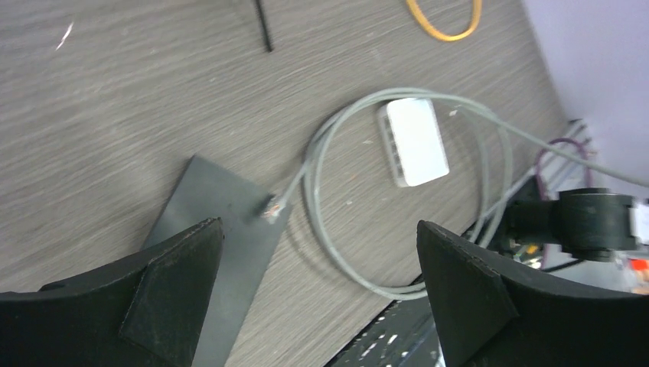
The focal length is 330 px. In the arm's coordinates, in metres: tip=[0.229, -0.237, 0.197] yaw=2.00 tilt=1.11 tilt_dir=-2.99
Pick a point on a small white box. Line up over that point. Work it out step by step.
Small white box: pixel (406, 116)
Spot straight below the gripper: (234, 232)
Offset right in the picture ≈ 0.196 m
Offset up in the picture ≈ 0.139 m
Picture right, in the arm's axes = (cos(yaw), sin(yaw)) = (cos(2.00), sin(2.00)) = (-0.416, 0.909)
Picture up, in the arm's axes = (-sin(yaw), cos(yaw)) = (-0.909, -0.416)
Move = offset right · picture right + offset up · picture up = 0.196 · (-0.416, 0.909) + 0.139 · (-0.909, -0.416) = (-0.208, 0.120) m
New position = tip + move = (0.229, -0.237) + (-0.208, 0.120) = (0.021, -0.117) m
Length of the move = √((-0.208)² + 0.120²) = 0.240 m
Lined up before the move (within 0.02 m)? 0.240 ≥ 0.02, so no
